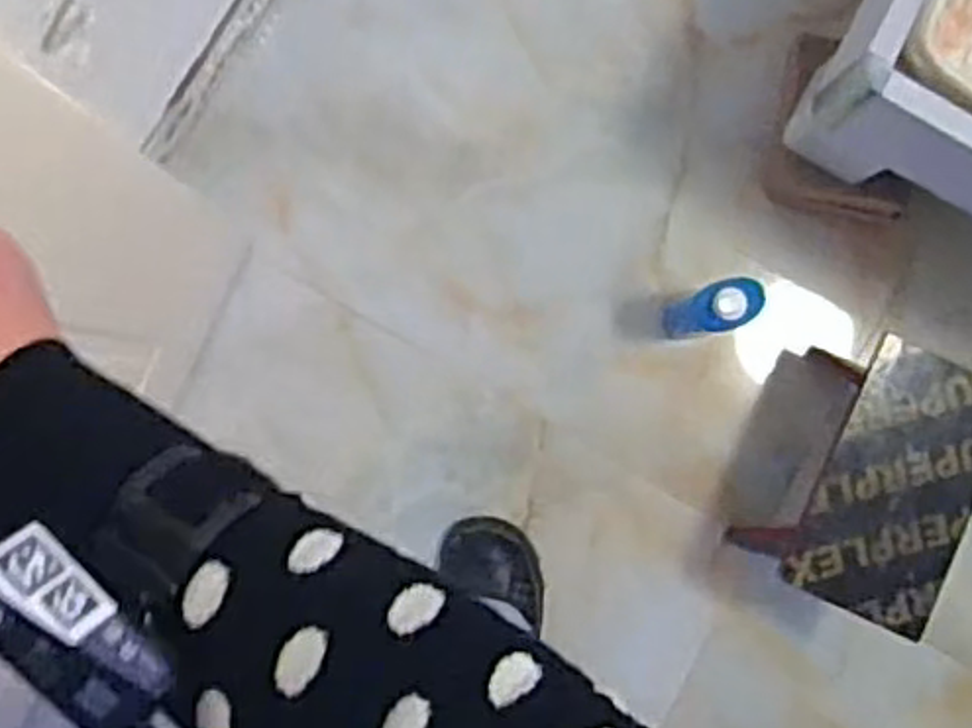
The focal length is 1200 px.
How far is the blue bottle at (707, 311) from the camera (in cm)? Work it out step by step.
Edges: (660, 321), (766, 297)
Physical size ≈ 11.6 cm
Apparent size = sqrt((766 - 660)^2 + (321 - 297)^2) = 109 px
Distance from the camera = focal length * physical size / apparent size = 1200 * 11.6 / 109 = 127.7 cm
